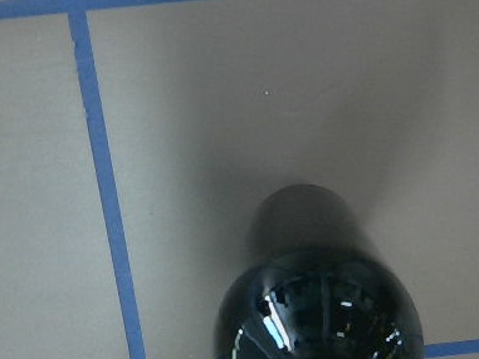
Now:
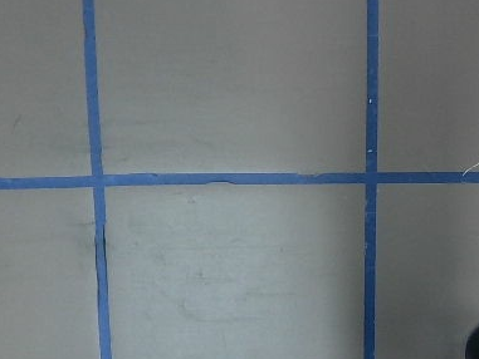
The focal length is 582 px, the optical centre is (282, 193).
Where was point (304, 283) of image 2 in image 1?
[4, 180]
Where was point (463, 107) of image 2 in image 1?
out of view
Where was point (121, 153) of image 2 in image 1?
out of view
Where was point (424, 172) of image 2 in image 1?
out of view
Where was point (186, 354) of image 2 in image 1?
out of view
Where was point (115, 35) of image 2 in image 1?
out of view
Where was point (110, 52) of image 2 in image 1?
out of view
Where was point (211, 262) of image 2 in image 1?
out of view
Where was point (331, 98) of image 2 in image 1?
out of view
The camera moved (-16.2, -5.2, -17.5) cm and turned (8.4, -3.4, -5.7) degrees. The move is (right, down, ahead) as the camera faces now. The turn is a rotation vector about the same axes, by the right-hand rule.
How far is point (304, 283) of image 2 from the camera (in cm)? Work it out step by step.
In image 1: (4, 180)
Lens distortion: small
With the camera's turn undone = (4, 180) rotated by (-8.4, 3.4, 5.7) degrees = (43, 239)
Disparity in x = 43 - 304 = -261 px
Pixels from centre = 43 - 282 = -239 px
Depth = (focal length × move right - pixels from centre × move ahead) / disparity = (582 × (-16.2) - (-239) × (-17.5)) / (-261) = (-9428.4 - 4182.5) / (-261) = -13610.9 / (-261) = 52.1 cm
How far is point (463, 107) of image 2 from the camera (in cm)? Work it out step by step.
In image 1: out of view, so can't triangulate
Depth ≈ 49.7 cm
